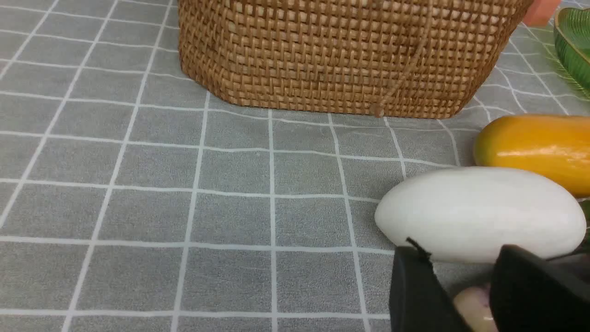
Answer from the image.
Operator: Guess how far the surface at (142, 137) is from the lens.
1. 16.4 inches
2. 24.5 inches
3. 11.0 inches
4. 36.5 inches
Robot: 3. 11.0 inches
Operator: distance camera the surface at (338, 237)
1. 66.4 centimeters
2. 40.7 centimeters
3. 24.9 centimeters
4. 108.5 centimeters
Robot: 3. 24.9 centimeters
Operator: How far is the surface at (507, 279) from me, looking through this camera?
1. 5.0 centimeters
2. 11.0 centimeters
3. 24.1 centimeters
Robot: 2. 11.0 centimeters
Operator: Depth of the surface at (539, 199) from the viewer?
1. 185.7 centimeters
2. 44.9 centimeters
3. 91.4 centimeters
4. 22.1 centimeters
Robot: 4. 22.1 centimeters
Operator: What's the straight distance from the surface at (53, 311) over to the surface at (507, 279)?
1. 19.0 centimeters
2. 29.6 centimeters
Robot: 1. 19.0 centimeters
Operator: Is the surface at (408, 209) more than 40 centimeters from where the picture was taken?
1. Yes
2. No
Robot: 2. No
